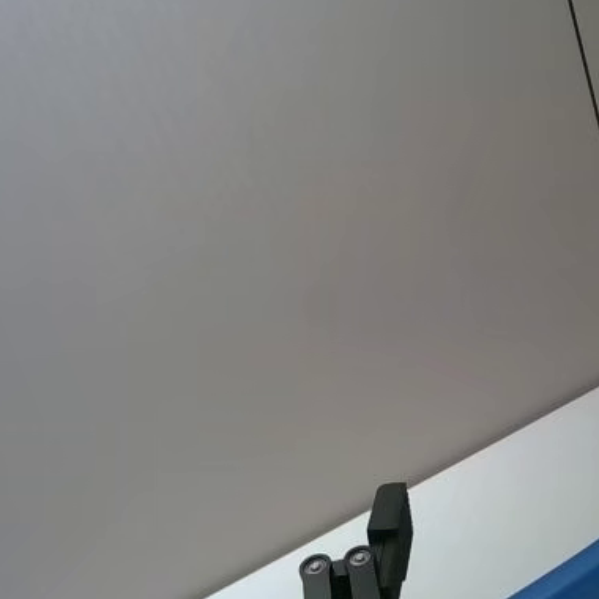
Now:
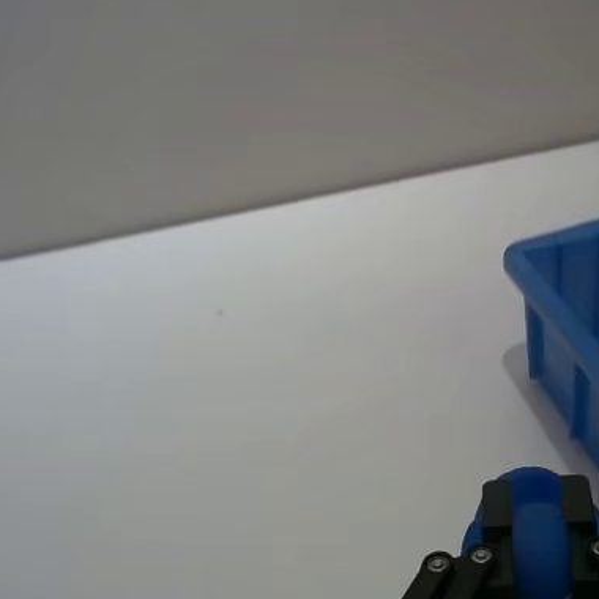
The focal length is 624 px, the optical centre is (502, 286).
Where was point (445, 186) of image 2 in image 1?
hidden
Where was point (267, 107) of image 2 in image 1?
[196, 506]
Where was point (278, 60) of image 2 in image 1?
[199, 462]
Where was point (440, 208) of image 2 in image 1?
hidden
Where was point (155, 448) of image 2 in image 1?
out of view
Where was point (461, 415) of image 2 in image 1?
out of view
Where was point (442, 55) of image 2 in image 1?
[358, 403]
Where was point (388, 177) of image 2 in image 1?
[333, 526]
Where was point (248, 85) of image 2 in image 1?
[174, 493]
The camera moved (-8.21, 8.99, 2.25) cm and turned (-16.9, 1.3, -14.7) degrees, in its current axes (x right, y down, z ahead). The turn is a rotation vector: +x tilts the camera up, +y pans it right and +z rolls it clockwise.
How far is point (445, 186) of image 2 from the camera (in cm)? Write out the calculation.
Match in image 1: hidden, so can't triangulate
Depth by eye ≈ 51.0 cm
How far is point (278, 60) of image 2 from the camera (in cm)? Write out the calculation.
Match in image 1: (199, 462)
Lens distortion: small
Without the rotation = (199, 462) rotated by (16.9, -1.3, 14.7) degrees = (177, 194)
Parallax in y = 194 - 60 = 134 px
Pixels from centre = 194 - 286 = -92 px
Depth = (focal length * move down - pixels from centre * move ahead) / parallax = (624 * 8.99 - (-92) * 2.25) / 134 = (5609.76 - (-207)) / 134 = 5816.76 / 134 = 43.4 cm
